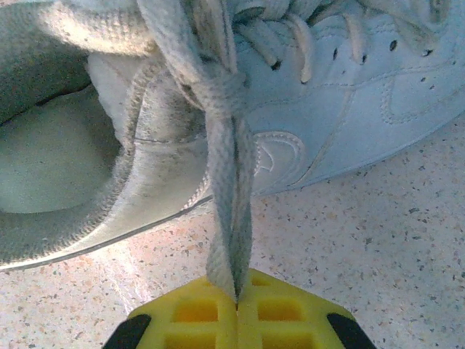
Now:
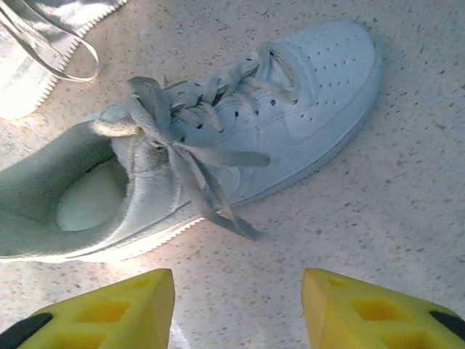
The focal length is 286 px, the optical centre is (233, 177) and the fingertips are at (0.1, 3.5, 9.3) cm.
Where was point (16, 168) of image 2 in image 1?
out of view
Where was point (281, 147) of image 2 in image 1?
[371, 123]
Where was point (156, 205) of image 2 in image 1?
[166, 201]
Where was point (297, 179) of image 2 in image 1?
[361, 168]
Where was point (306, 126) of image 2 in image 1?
[419, 97]
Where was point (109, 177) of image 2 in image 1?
[76, 126]
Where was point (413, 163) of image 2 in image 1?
out of view
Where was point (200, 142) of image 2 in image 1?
[267, 96]
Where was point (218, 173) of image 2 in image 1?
[276, 153]
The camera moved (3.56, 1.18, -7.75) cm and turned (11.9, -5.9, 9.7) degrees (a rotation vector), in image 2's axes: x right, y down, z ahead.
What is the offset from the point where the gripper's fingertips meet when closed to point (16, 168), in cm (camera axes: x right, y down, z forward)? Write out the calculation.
Match in image 1: out of view, so can't triangulate
Depth by eye ≈ 14.8 cm
Right of the camera ≈ -11.4 cm
Down from the camera ≈ -0.5 cm
From the fingertips = (right, down, depth) - fingertips = (-11.4, -0.5, 14.8) - (0.1, 3.5, 9.3) = (-11.5, -4.0, 5.5) cm
Would the fingertips close on that exact spot? no
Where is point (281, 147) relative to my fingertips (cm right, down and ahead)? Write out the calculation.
Match in image 1: (371, 123)
Lens distortion: small
Without the rotation = (371, 123) rotated by (-11.9, 5.9, -9.7) degrees = (398, 156)
Parallax in x = 398 - 281 = 117 px
Pixels from centre = 398 - 233 = 165 px
Depth = (focal length × move right - pixels from centre × move ahead) / parallax = (286 × 3.56 - 165 × (-7.75)) / 117 = (1018.16 - (-1278.75)) / 117 = 2296.91 / 117 = 19.6 cm
Right of the camera = (x - centre x) × depth / focal length = (281 - 233) × 19.6 / 286 = 3.3 cm
Down from the camera = (y - centre y) × depth / focal length = (147 - 177) × 19.6 / 286 = -2.1 cm
From the fingertips = (right, down, depth) - fingertips = (3.3, -2.1, 19.6) - (0.1, 3.5, 9.3) = (3.2, -5.6, 10.3) cm
Would the fingertips close on that exact spot? no
